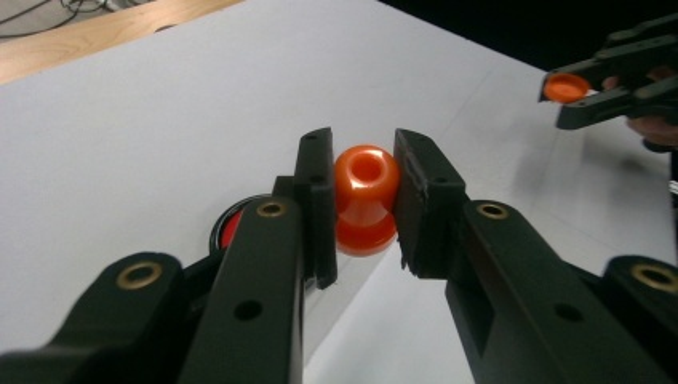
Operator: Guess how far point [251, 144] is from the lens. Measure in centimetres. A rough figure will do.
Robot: 27 centimetres
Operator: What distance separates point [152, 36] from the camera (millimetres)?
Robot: 341 millimetres
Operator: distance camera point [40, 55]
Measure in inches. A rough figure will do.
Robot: 13 inches
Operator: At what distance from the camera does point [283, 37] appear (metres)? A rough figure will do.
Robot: 0.38 metres
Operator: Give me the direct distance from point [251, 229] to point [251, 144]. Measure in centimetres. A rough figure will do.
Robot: 21 centimetres
